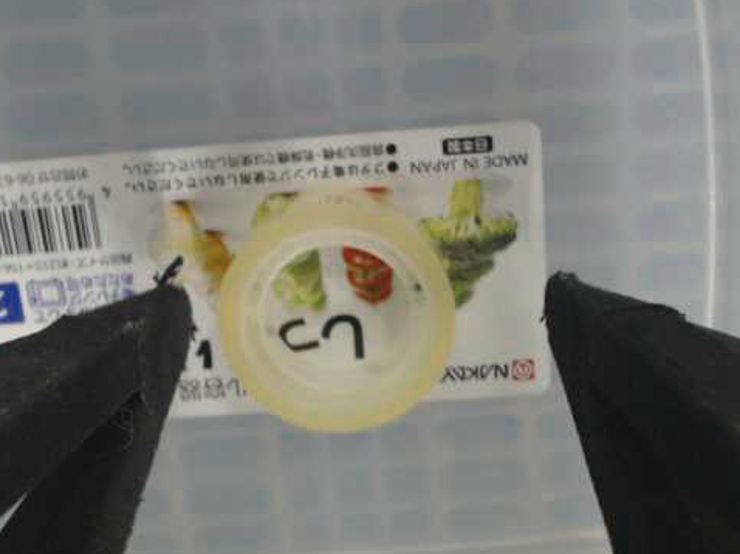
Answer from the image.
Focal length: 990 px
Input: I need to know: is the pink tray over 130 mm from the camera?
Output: no pink tray in view
Input: What depth does the camera see the cellophane tape at? (in millimetres)
Output: 187 mm
